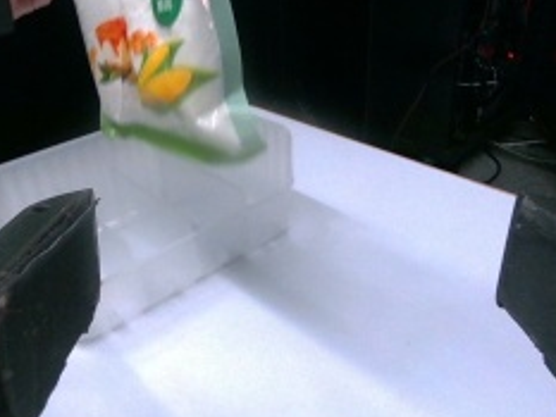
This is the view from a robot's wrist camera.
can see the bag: YES
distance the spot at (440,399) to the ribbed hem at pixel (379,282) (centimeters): Ribbed hem not visible
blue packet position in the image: Not visible
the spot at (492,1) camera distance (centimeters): 177
